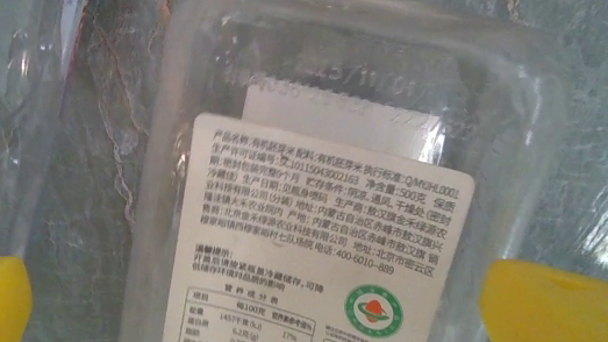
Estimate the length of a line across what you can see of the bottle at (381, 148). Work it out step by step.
Real size ≈ 12.6 cm
Opposite edges: (155, 111), (544, 176)
Size in the image = √((544 - 155)² + (176 - 111)²) = 394 px
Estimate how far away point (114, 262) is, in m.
0.178
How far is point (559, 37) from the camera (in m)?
0.128
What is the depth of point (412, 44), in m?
0.091
